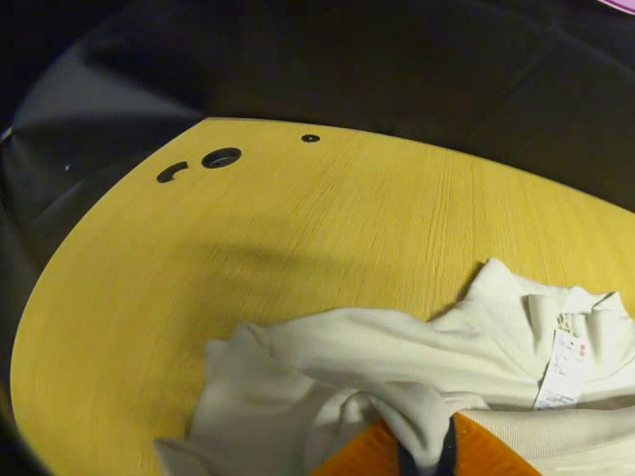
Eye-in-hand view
In camera coordinates, pixel column 488, row 245 has a depth of 27.1 centimeters.
In camera coordinates, pixel column 529, row 78 has a depth of 24.6 centimeters.
In camera coordinates, pixel column 330, row 172 has a depth of 37.0 centimeters.
In camera coordinates, pixel column 396, row 237 has a depth of 28.5 centimeters.
In camera coordinates, pixel column 229, row 261 has a depth of 27.3 centimeters.
In camera coordinates, pixel column 477, row 51 has a depth of 24.8 centimeters.
Pixel column 420, row 424 appears at a camera distance of 9.6 centimeters.
